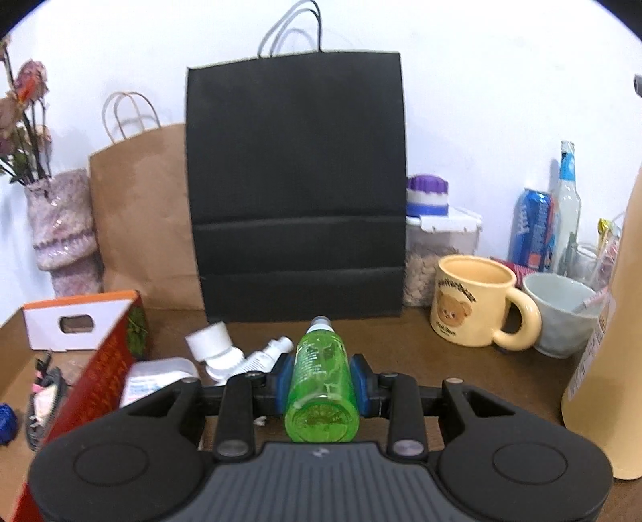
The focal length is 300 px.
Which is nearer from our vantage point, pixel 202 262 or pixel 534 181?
pixel 202 262

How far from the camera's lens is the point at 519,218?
1.420 ft

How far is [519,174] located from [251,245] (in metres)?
0.470

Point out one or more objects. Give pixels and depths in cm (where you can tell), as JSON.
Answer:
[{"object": "small white spray bottle", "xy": [265, 357], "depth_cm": 26.8}, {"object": "pale bowl", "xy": [561, 313], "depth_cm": 23.4}, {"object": "white tape roll", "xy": [208, 341], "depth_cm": 28.2}, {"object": "yellow bear mug", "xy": [477, 301], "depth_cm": 28.5}, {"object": "tall tan container", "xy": [618, 361]}, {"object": "brown paper bag", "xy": [140, 217], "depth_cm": 37.2}]

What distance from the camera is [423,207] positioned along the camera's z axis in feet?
1.121

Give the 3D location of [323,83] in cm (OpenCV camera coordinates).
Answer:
(0.2, -23.1, 27.8)

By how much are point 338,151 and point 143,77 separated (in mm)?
377

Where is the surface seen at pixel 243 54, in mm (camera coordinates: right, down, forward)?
(-118, -356, 338)

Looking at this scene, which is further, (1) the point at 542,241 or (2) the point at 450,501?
(1) the point at 542,241

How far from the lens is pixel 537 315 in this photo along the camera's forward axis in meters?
0.248

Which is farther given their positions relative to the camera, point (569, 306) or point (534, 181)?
point (534, 181)

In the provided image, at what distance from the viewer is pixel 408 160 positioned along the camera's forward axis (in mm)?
419

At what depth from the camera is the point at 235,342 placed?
34.0 cm

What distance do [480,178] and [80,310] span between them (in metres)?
0.630

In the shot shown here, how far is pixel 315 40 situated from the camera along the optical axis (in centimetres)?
33.5

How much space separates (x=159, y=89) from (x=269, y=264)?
1.167 ft

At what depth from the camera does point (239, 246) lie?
1.133 ft

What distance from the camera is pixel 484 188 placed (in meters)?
0.434
